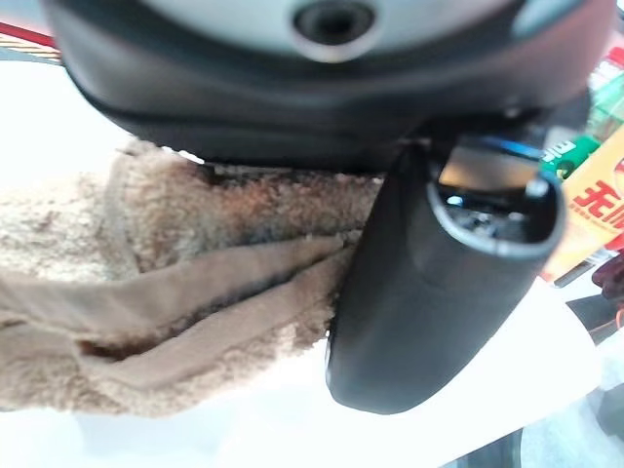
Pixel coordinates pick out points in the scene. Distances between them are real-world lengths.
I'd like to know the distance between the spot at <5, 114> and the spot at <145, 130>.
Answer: 194 mm.
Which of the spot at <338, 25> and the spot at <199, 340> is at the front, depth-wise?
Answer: The spot at <338, 25>.
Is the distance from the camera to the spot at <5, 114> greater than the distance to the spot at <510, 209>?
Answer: Yes.
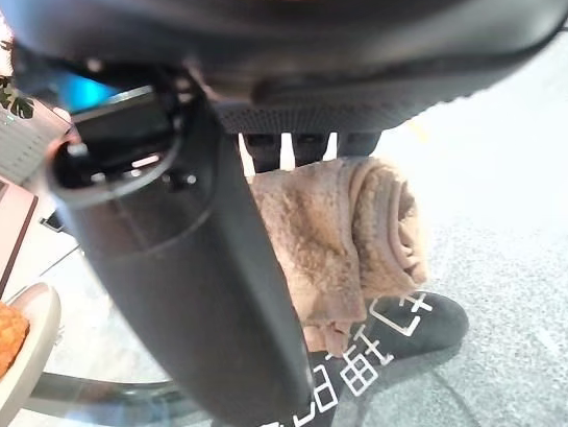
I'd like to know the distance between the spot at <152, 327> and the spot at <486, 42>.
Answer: 86 mm.
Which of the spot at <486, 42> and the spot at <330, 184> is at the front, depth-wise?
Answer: The spot at <486, 42>.
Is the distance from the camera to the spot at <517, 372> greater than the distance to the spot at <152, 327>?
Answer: Yes.
